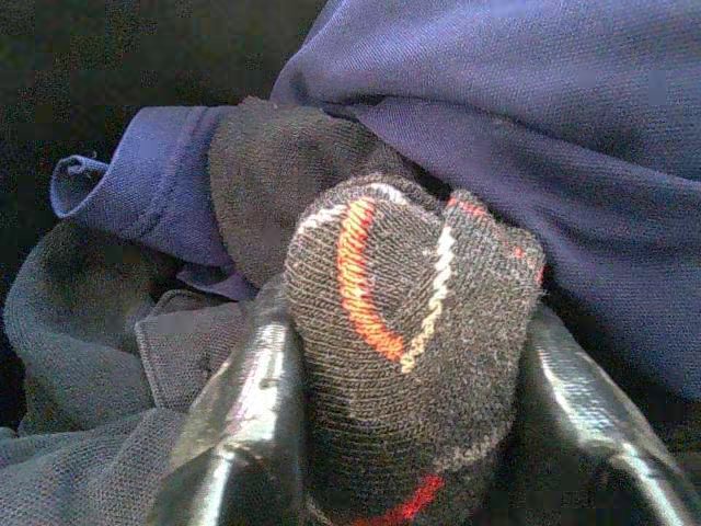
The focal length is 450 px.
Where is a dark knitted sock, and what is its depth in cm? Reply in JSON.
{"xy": [412, 290], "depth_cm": 6.5}
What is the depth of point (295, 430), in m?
0.058
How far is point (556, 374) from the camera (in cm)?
6.2
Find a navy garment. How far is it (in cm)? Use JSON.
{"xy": [555, 109], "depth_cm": 7.6}
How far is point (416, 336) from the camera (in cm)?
6.4
